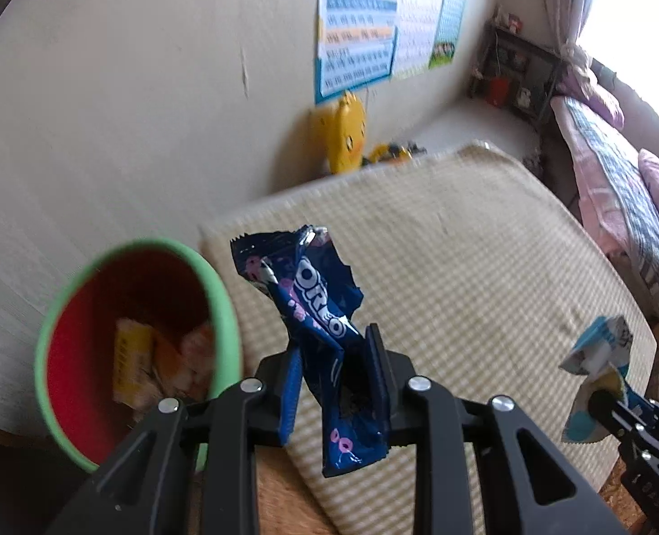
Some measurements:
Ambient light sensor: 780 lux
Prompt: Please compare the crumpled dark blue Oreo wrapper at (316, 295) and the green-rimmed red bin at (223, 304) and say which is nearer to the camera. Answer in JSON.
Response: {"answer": "crumpled dark blue Oreo wrapper"}

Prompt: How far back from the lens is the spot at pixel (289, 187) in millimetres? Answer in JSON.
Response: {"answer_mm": 690}

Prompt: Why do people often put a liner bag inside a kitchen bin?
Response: It keeps the bin clean and makes the rubbish easier to carry out.

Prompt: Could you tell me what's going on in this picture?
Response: A black gripper holds a crumpled Oreo wrapper above a cloth-covered surface, next to a bin with some rubbish in it, in a room with a bed by the window.

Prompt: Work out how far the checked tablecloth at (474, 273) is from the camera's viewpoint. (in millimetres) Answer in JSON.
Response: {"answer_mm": 271}

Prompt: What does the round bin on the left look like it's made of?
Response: Plastic

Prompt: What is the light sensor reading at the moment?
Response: 780 lux

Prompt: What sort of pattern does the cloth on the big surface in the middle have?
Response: Small beige and white checks

